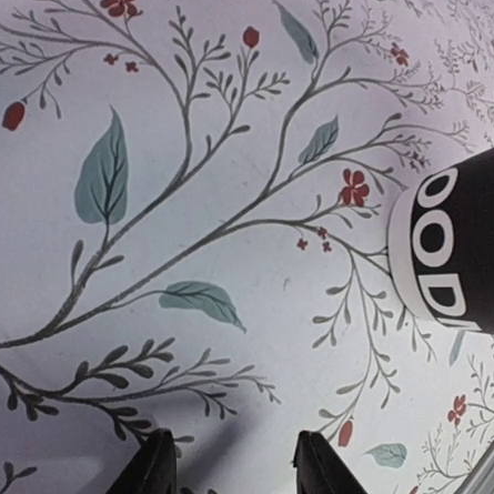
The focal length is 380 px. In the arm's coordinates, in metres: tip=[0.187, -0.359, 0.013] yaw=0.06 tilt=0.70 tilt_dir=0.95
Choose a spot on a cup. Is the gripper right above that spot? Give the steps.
Cup: at (491, 241)
Going straight down, the gripper lands at: (219, 435)
Gap right in the image ≈ 0.067 m
Gap up in the image ≈ 0.056 m
Image right, in the arm's axes = (cos(yaw), sin(yaw)) = (cos(0.06), sin(0.06)) = (0.998, 0.060)
Image up, in the arm's axes = (-sin(yaw), cos(yaw)) = (-0.060, 0.998)
Move = gap right × image right + gap up × image up = 0.067 × (0.998, 0.060) + 0.056 × (-0.060, 0.998) = (0.064, 0.060) m
Goal = tip + move = (0.187, -0.359) + (0.064, 0.060) = (0.251, -0.299) m
Distance to move = √(0.064² + 0.060²) = 0.088 m
Lined up (within 0.02 m)? 0.088 ≥ 0.02, so no
